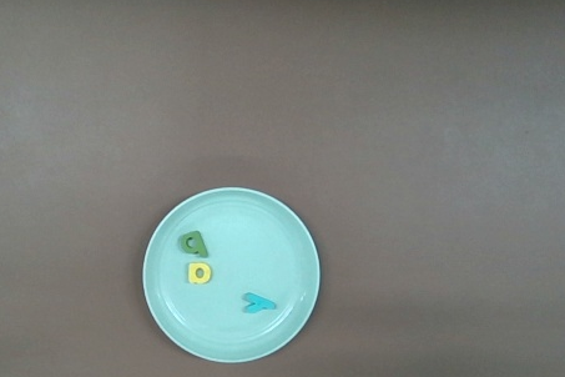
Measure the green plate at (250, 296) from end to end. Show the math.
Real size ≈ 19.9 cm
Edge pixels: (231, 187), (231, 361)
Size in the image = 361 - 187 = 174 px
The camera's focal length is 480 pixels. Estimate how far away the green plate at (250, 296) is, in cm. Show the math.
Depth = focal length * real size / size in the image = 480 * 19.9 / 174 = 54.9 cm
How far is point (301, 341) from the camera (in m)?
0.572
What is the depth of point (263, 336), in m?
0.561
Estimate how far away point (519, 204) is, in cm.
55.1
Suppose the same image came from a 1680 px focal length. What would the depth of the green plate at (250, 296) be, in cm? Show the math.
Depth = focal length * real size / size in the image = 1680 * 19.9 / 174 = 192.1 cm
